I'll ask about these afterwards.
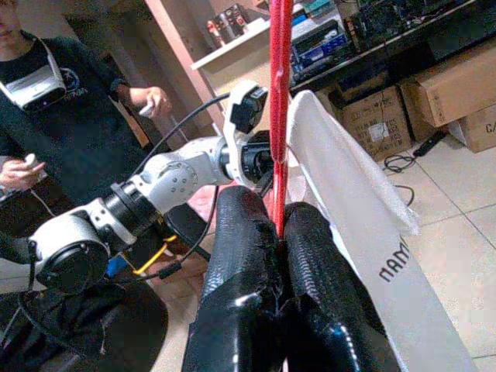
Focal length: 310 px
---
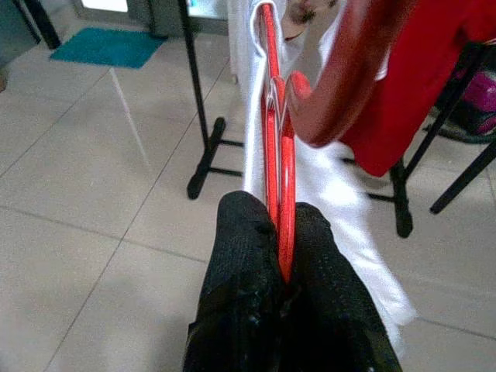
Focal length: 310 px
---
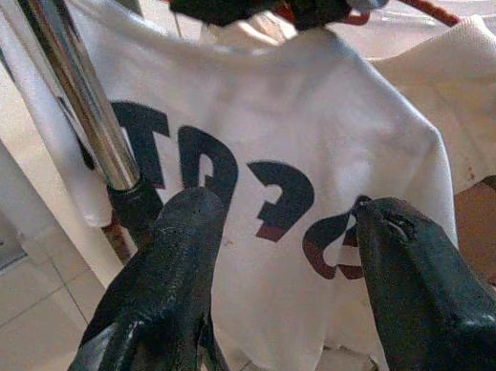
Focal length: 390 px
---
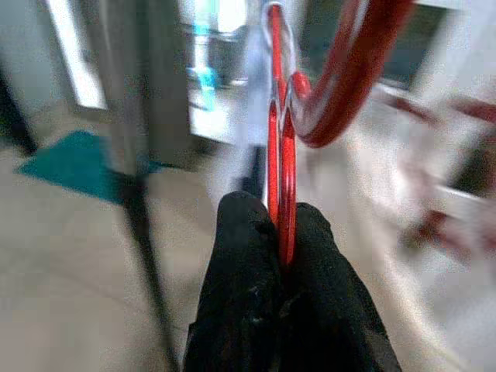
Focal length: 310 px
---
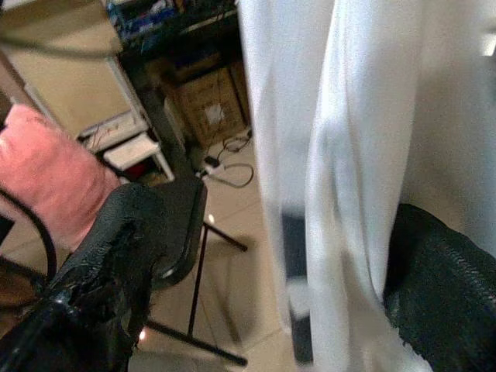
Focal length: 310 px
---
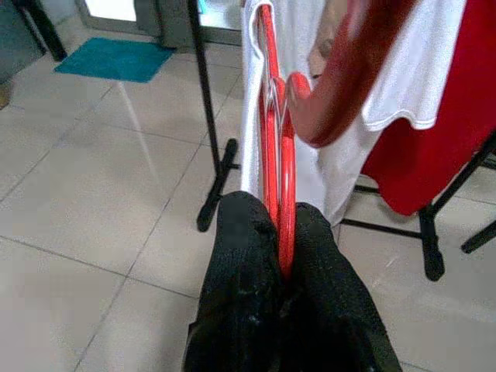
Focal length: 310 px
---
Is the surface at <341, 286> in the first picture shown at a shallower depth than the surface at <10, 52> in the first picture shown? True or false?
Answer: True
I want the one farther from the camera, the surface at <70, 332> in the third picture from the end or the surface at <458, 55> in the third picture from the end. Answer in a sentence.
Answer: That's the surface at <70, 332> in the third picture from the end.
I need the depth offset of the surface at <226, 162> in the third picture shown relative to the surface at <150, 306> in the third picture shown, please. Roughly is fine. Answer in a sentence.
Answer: The gap is 26 cm.
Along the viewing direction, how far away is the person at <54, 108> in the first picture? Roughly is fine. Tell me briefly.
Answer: Estimated at 93 cm.
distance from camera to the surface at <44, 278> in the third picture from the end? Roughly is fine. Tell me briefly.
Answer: Approximately 89 cm.
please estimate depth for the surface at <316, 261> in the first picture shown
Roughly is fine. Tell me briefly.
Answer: Maybe 7 cm.
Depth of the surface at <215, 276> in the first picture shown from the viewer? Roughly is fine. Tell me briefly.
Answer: Depth: 6 cm.
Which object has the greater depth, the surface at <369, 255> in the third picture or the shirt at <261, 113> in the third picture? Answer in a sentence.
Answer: That's the shirt at <261, 113> in the third picture.
